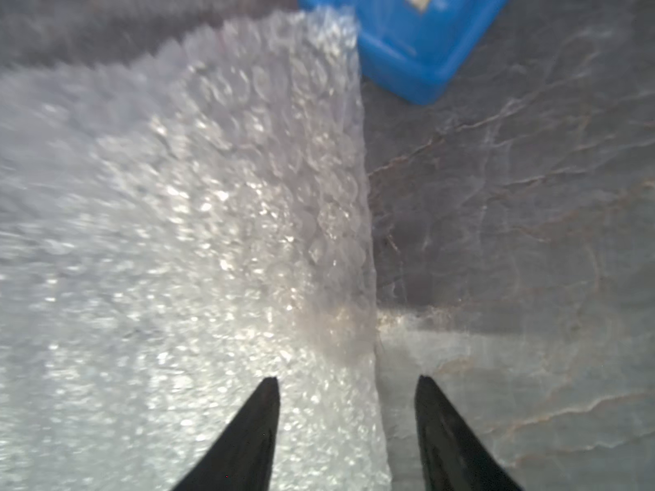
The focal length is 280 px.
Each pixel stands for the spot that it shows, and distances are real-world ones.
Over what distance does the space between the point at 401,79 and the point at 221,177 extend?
72mm

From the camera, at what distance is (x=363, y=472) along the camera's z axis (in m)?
0.145

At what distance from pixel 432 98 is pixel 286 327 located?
0.102 m

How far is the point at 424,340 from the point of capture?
116mm

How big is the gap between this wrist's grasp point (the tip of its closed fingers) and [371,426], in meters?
0.054

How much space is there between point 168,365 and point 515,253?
0.537 ft

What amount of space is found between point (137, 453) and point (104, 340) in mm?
71

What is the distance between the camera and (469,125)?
0.089 metres

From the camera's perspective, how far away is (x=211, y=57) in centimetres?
9.7

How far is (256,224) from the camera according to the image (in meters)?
0.113

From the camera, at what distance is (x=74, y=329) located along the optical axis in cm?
14.5

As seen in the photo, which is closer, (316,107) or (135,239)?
(316,107)

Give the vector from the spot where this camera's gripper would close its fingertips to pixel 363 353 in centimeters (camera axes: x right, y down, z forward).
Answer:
(1.0, -0.4, 2.7)

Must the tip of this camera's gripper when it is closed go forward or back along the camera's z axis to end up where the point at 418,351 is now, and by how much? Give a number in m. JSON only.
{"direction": "forward", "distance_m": 0.022}

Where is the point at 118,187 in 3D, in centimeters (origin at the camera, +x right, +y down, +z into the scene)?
(-8.5, -2.2, 11.7)

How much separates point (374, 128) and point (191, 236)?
0.276 ft

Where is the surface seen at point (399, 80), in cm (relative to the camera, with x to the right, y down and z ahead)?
(2.1, -4.5, 7.8)

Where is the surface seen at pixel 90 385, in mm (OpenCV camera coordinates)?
(-125, 69, 156)

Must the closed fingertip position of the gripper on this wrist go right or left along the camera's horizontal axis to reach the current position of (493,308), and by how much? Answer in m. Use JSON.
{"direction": "right", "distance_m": 0.060}

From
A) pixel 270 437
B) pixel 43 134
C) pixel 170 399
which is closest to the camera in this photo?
pixel 270 437

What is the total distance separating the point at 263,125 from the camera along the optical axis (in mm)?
100

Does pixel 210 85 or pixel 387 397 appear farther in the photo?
pixel 387 397

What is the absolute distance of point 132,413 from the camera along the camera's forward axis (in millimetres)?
157

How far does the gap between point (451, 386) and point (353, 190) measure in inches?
3.61

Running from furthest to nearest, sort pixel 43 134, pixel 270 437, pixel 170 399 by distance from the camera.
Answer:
pixel 170 399, pixel 43 134, pixel 270 437

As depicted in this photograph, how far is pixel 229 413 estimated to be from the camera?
0.147 meters
